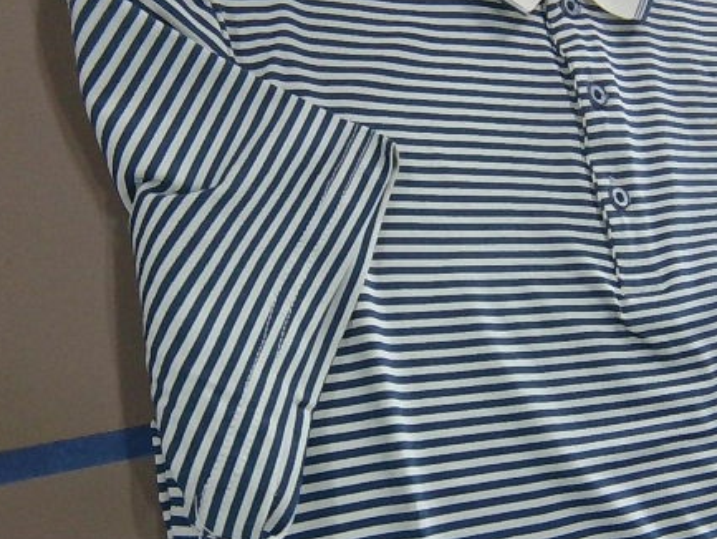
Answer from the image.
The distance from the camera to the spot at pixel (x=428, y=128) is 33.1 cm.
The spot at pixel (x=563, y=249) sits 33.5 cm from the camera.
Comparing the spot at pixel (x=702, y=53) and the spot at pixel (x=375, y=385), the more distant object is the spot at pixel (x=702, y=53).
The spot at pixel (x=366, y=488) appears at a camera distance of 27.4 cm.
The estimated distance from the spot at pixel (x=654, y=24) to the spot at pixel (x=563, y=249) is 15.2 cm.
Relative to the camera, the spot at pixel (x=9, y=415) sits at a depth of 24.7 cm.
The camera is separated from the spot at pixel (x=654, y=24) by 40.1 cm.
